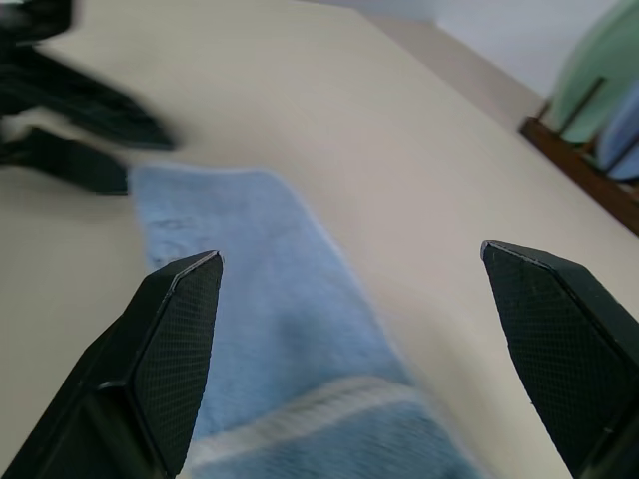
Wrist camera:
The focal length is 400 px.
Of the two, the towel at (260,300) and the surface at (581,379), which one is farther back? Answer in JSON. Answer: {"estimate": "towel at (260,300)"}
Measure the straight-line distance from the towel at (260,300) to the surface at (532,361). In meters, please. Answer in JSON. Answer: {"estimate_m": 0.144}
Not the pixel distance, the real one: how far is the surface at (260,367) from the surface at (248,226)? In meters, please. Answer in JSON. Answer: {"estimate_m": 0.091}
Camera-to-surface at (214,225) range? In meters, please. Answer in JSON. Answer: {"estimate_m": 0.231}
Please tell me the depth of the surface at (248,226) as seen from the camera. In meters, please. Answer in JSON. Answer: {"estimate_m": 0.238}
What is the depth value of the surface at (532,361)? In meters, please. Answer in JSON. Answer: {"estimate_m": 0.079}
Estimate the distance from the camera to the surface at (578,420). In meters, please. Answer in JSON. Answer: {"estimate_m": 0.067}
